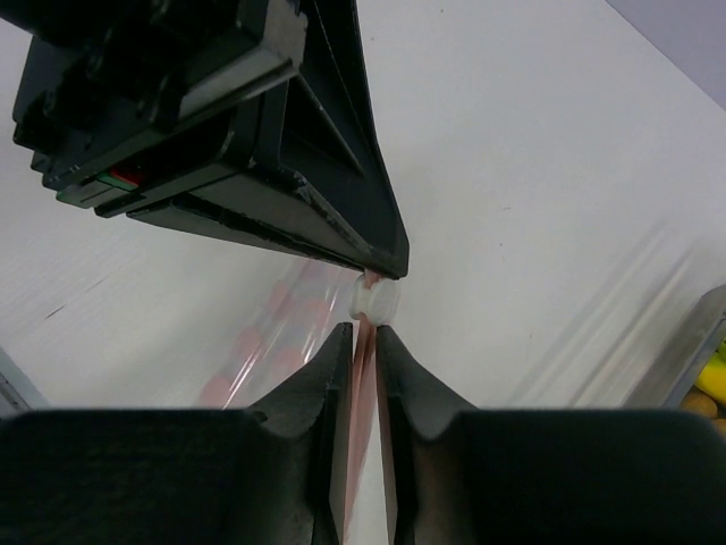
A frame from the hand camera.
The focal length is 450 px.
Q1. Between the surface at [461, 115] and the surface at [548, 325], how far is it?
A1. 22.4 centimeters

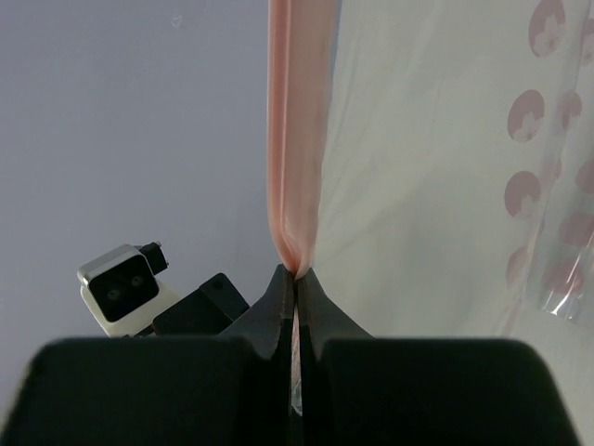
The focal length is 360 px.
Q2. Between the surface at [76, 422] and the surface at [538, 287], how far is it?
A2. 35.1 centimeters

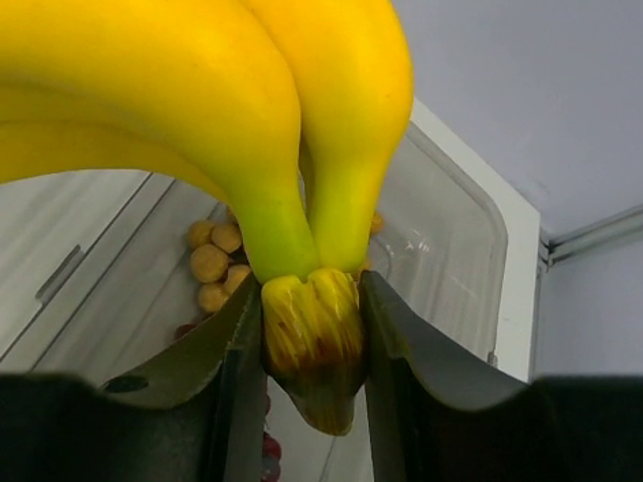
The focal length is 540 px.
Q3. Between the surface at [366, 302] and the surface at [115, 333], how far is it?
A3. 29.1 centimeters

